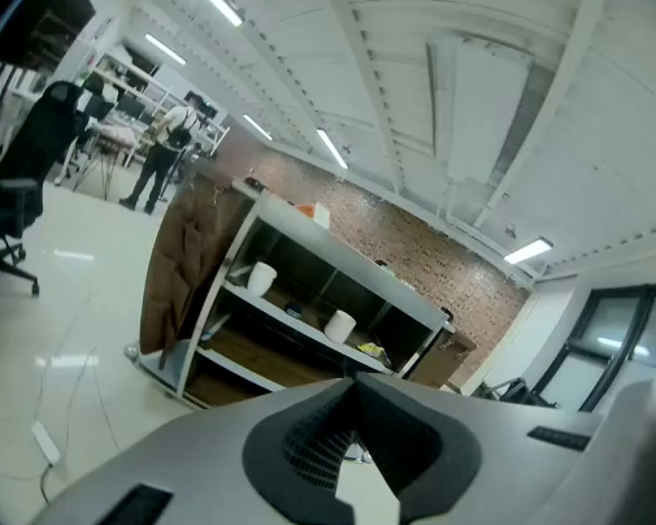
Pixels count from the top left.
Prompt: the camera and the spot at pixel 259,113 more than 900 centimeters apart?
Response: no

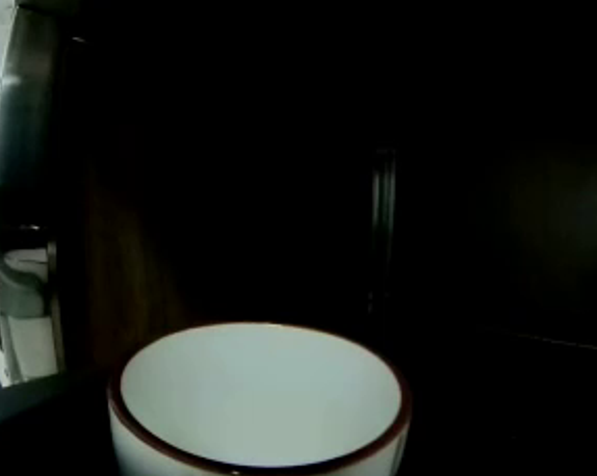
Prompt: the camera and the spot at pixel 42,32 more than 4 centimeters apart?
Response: yes

